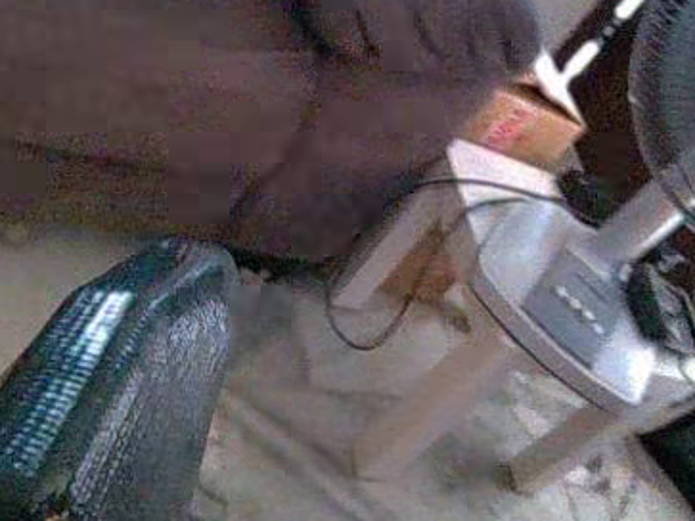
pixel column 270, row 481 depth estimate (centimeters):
99
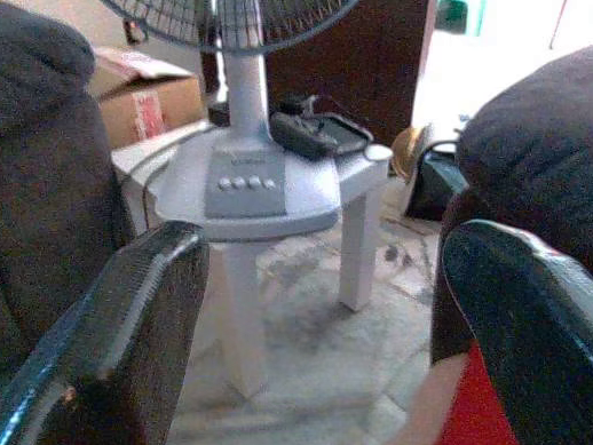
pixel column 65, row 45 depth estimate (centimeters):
60
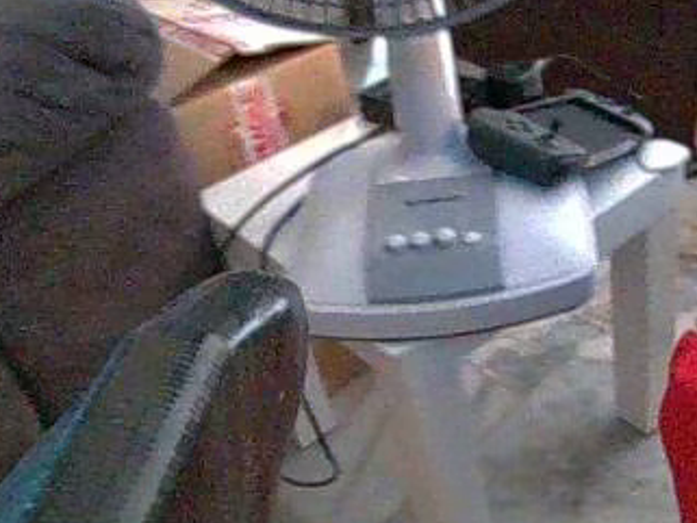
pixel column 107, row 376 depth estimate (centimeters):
8
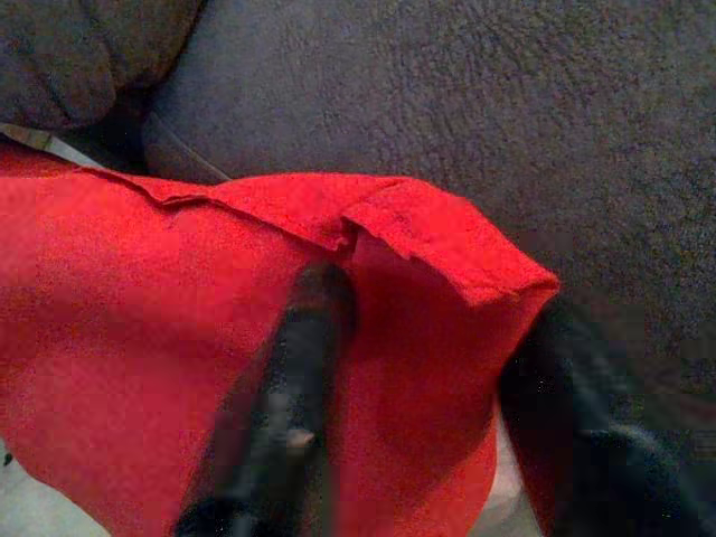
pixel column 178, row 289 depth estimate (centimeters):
13
